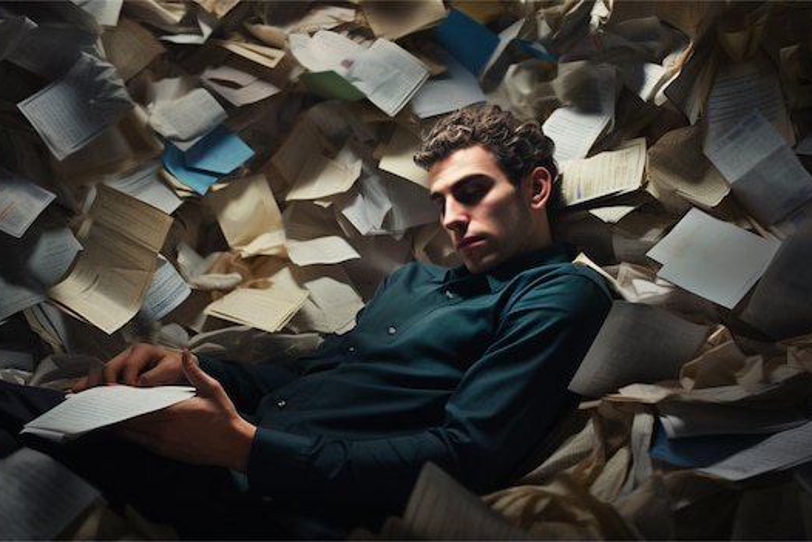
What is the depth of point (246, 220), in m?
1.675
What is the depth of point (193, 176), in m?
1.618
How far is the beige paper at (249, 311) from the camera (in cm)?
150.4
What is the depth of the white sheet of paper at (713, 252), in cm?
117.0
